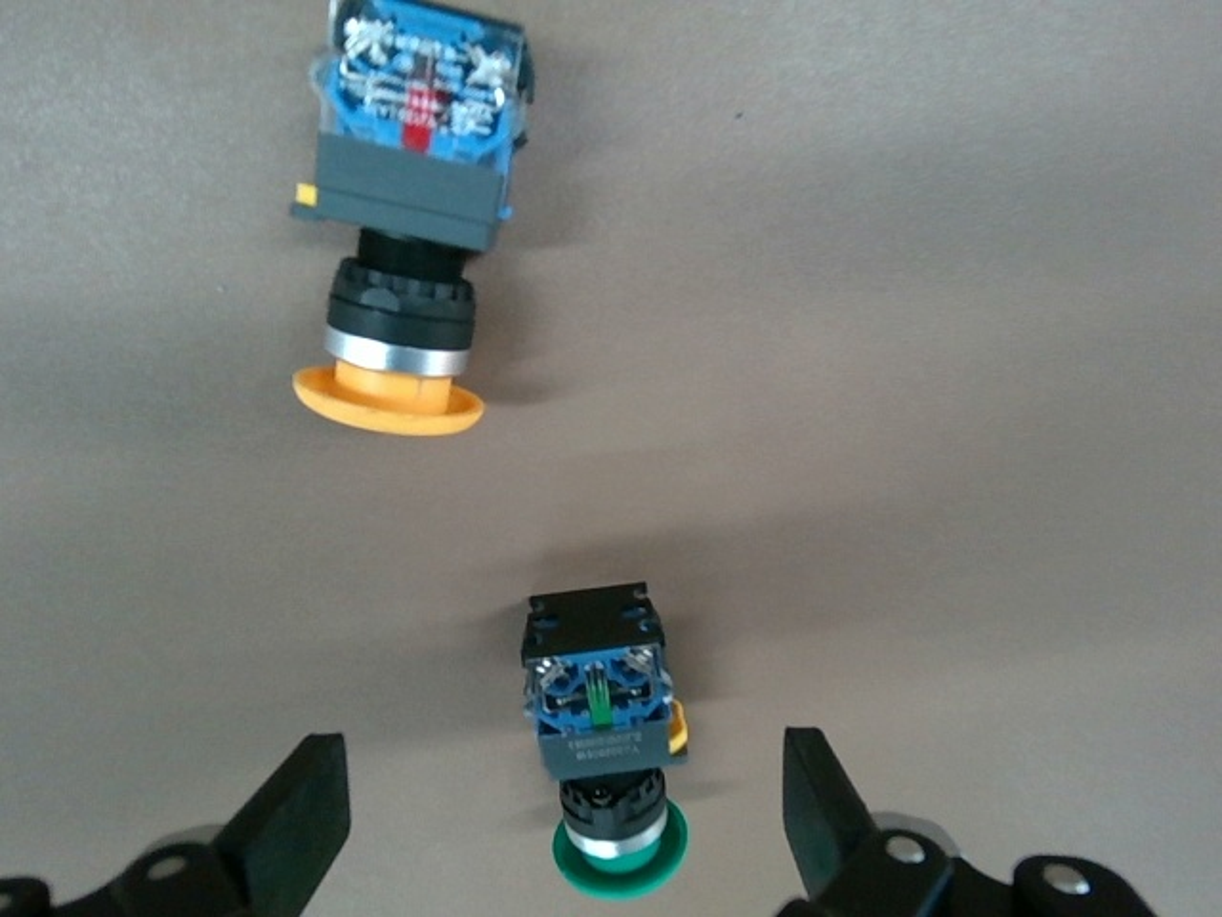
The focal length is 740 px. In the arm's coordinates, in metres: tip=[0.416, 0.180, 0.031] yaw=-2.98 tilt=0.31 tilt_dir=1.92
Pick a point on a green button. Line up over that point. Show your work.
Green button: at (606, 746)
Spot straight below the gripper: (570, 695)
Gap right in the picture ≈ 0.009 m
Gap up in the picture ≈ -0.015 m
Picture right, in the arm's axes = (cos(yaw), sin(yaw)) = (cos(-2.98), sin(-2.98)) = (-0.987, -0.161)
Picture up, in the arm's axes = (-sin(yaw), cos(yaw)) = (0.161, -0.987)
Move = gap right × picture right + gap up × picture up = 0.009 × (-0.987, -0.161) + (-0.015) × (0.161, -0.987) = (-0.011, 0.013) m
Goal = tip + move = (0.416, 0.180) + (-0.011, 0.013) = (0.405, 0.193) m
Distance to move = √((-0.011)² + 0.013²) = 0.017 m
Lined up before the move (within 0.02 m)? 0.017 < 0.02, so yes
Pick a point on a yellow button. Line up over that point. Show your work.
Yellow button: at (401, 209)
Spot straight below the gripper: (570, 695)
Gap right in the picture ≈ -0.026 m
Gap up in the picture ≈ 0.113 m
Picture right, in the arm's axes = (cos(yaw), sin(yaw)) = (cos(-2.98), sin(-2.98)) = (-0.987, -0.161)
Picture up, in the arm's axes = (-sin(yaw), cos(yaw)) = (0.161, -0.987)
Move = gap right × picture right + gap up × picture up = -0.026 × (-0.987, -0.161) + 0.113 × (0.161, -0.987) = (0.044, -0.107) m
Goal = tip + move = (0.416, 0.180) + (0.044, -0.107) = (0.460, 0.073) m
Distance to move = √(0.044² + (-0.107)²) = 0.116 m
Lined up before the move (within 0.02 m)? 0.116 ≥ 0.02, so no
